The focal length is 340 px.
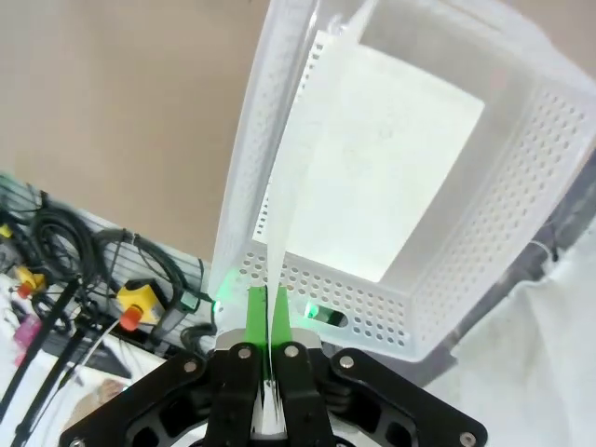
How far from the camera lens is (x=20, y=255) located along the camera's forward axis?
2.141 feet

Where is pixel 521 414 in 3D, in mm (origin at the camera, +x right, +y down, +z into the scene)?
(859, 712, 966)

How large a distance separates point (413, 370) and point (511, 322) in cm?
73.4

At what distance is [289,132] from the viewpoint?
0.261 m

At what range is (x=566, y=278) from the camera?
1113 millimetres

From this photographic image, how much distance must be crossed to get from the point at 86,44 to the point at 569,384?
153.1 cm

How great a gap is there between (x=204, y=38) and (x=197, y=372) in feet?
0.807

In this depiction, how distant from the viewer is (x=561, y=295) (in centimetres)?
110.4

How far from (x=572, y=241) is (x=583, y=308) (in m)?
0.337

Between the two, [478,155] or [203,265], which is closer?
[478,155]

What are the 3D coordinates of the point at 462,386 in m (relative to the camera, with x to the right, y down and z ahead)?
(0.790, 0.754, 1.383)

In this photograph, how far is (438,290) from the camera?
0.296 m

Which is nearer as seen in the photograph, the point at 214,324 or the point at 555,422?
the point at 214,324

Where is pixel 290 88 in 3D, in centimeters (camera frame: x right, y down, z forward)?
(-0.7, -11.0, 24.6)

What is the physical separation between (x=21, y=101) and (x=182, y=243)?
0.276m

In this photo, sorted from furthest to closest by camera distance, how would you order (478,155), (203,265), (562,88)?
(203,265) > (478,155) > (562,88)

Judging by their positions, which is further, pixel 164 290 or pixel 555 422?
pixel 555 422

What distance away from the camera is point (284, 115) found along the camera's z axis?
26.0 cm

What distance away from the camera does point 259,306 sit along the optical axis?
133 mm

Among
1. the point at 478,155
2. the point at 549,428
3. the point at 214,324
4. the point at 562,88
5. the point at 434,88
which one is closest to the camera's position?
the point at 562,88

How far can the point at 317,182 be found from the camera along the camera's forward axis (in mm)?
291

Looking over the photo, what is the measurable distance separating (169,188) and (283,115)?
0.144 metres

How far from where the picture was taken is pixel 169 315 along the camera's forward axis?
0.611 m
